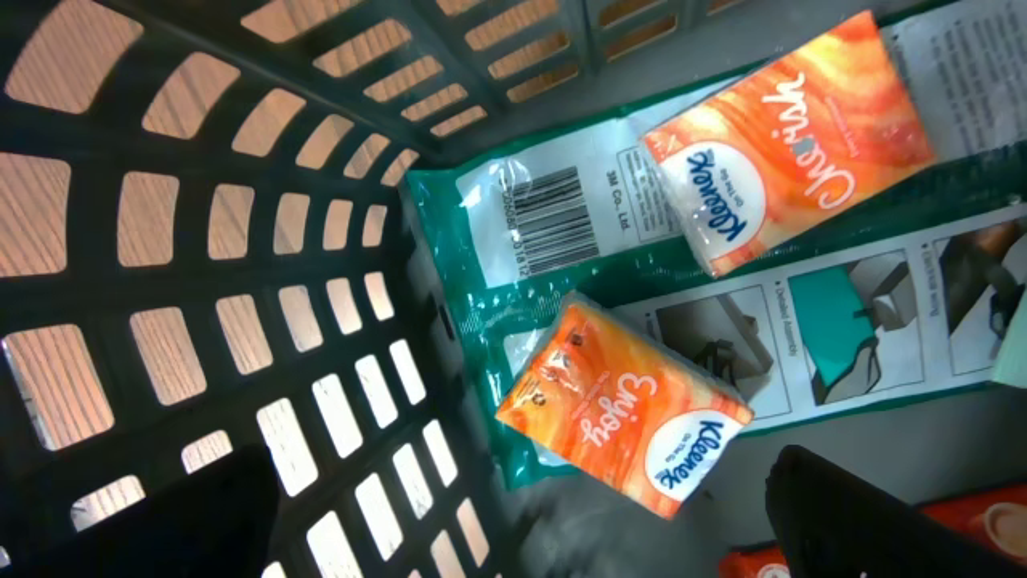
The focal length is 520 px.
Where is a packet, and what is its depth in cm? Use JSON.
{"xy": [612, 400], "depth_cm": 17.9}
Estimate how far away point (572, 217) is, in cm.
19.8
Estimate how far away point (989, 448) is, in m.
0.191
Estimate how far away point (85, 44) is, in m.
0.088
